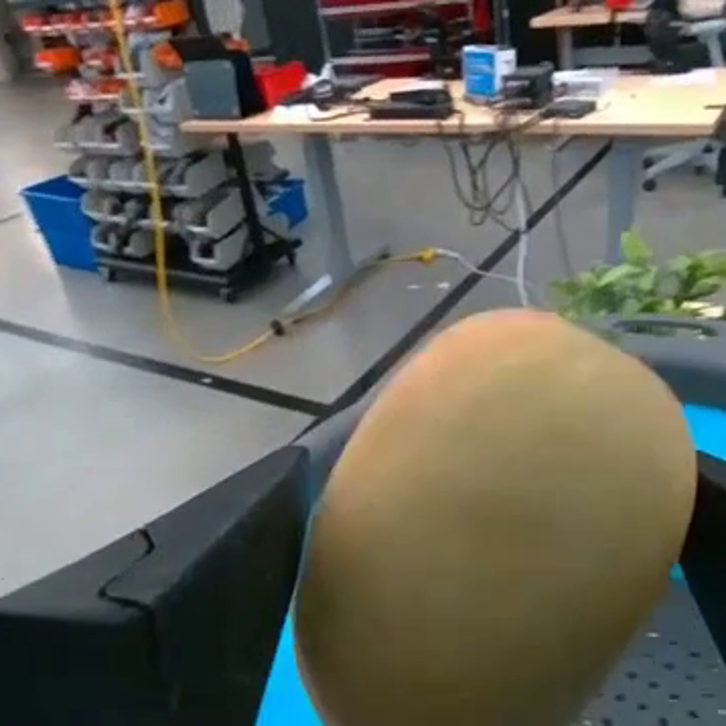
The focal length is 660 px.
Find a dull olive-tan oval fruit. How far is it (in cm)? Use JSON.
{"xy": [503, 516], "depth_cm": 7.5}
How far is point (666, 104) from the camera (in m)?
1.753
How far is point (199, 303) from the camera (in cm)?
285.1
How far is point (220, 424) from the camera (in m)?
2.096
